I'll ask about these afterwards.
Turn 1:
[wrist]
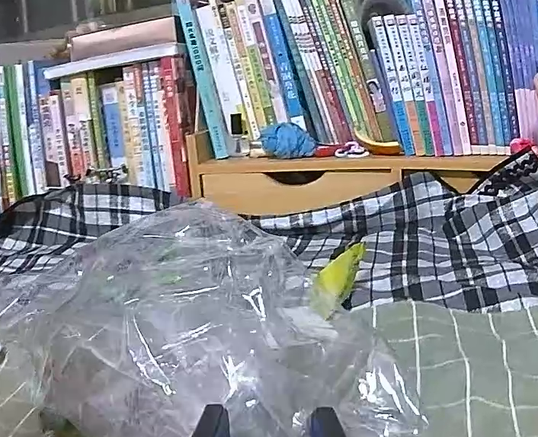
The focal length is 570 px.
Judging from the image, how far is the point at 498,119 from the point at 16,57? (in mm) 674mm
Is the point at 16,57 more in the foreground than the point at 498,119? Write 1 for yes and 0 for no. 0
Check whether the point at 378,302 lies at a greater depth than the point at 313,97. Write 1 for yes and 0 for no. 0
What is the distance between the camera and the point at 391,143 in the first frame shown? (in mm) 657mm
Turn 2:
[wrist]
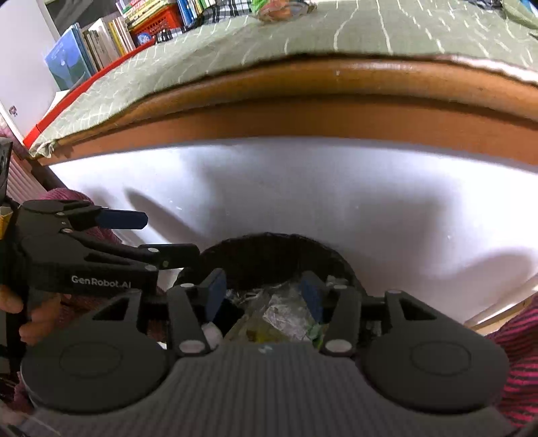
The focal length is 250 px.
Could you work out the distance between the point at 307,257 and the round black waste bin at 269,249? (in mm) 63mm
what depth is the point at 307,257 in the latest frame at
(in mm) 364mm
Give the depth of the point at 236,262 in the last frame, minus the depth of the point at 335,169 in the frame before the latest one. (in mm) -262mm
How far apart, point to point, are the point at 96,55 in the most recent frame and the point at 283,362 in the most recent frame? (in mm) 927mm
